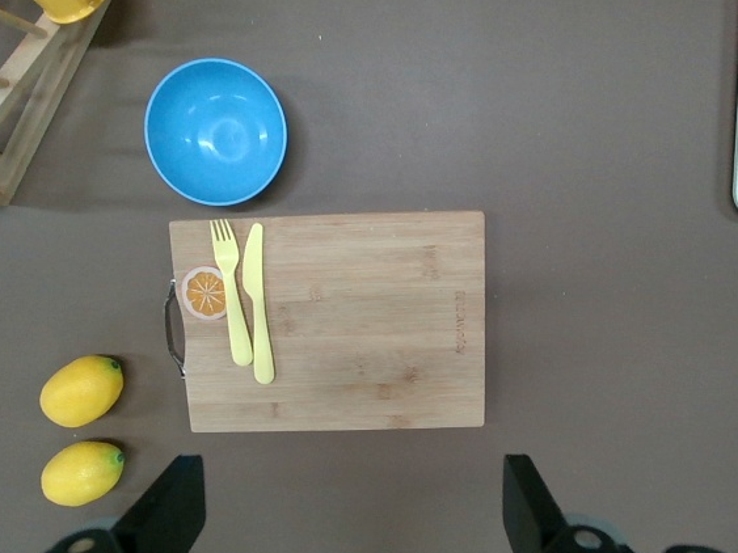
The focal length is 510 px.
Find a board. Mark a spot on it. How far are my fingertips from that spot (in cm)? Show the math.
Where the fingertips would meet: pixel (355, 466), depth ≈ 16.4 cm
Board: pixel (336, 320), depth ≈ 54.3 cm
Forward = object depth - fingertip depth = 54.3 - 16.4 = 37.9 cm
Right of the fingertips ≈ -4.4 cm
Down from the fingertips ≈ -1.3 cm
Straight-line distance = √(forward² + right² + down²) = √(37.9² + (-4.4)² + (-1.3)²) = 38.2 cm
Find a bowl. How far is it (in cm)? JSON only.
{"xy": [215, 131], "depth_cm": 51.0}
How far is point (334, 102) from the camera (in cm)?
51.9
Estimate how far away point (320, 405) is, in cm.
56.0
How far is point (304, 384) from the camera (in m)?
0.556
